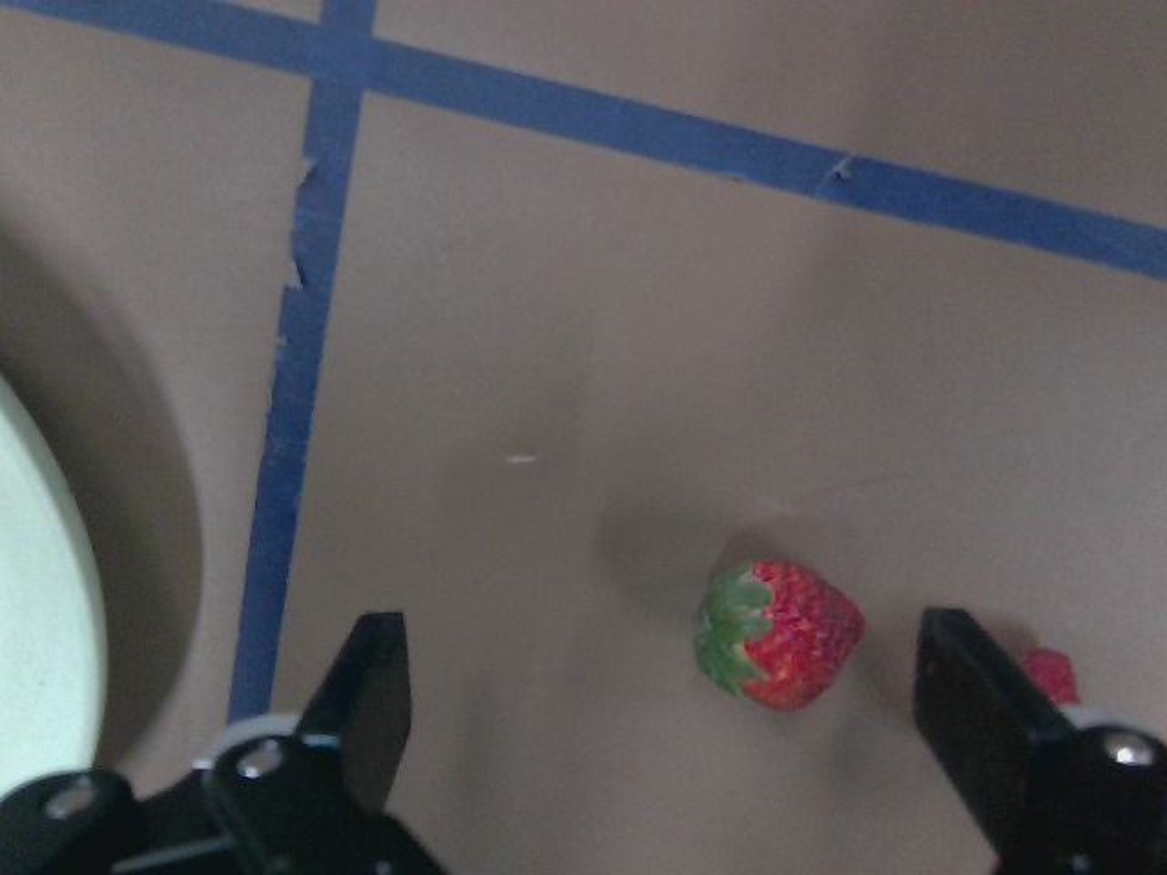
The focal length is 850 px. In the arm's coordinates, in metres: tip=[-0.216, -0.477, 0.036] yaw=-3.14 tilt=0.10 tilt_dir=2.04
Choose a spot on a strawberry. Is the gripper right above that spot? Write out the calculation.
Strawberry: pixel (779, 629)
Where the gripper would land: (643, 554)
Offset right in the picture ≈ 0.026 m
Offset up in the picture ≈ -0.006 m
Picture right, in the arm's axes = (cos(yaw), sin(yaw)) = (cos(-3.14), sin(-3.14)) = (-1.000, -0.002)
Picture up, in the arm's axes = (-sin(yaw), cos(yaw)) = (0.002, -1.000)
Move = offset right × picture right + offset up × picture up = 0.026 × (-1.000, -0.002) + (-0.006) × (0.002, -1.000) = (-0.026, 0.006) m
Goal = tip + move = (-0.216, -0.477) + (-0.026, 0.006) = (-0.242, -0.471) m
Distance to move = √((-0.026)² + 0.006²) = 0.027 m
Lined up (within 0.02 m)? 0.027 ≥ 0.02, so no
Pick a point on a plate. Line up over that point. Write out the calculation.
Plate: pixel (50, 591)
Where the gripper would land: (643, 554)
Offset right in the picture ≈ -0.124 m
Offset up in the picture ≈ 0.003 m
Picture right, in the arm's axes = (cos(yaw), sin(yaw)) = (cos(-3.14), sin(-3.14)) = (-1.000, -0.002)
Picture up, in the arm's axes = (-sin(yaw), cos(yaw)) = (0.002, -1.000)
Move = offset right × picture right + offset up × picture up = -0.124 × (-1.000, -0.002) + 0.003 × (0.002, -1.000) = (0.124, -0.003) m
Goal = tip + move = (-0.216, -0.477) + (0.124, -0.003) = (-0.092, -0.480) m
Distance to move = √(0.124² + (-0.003)²) = 0.124 m
Already lined up (within 0.02 m)? 0.124 ≥ 0.02, so no
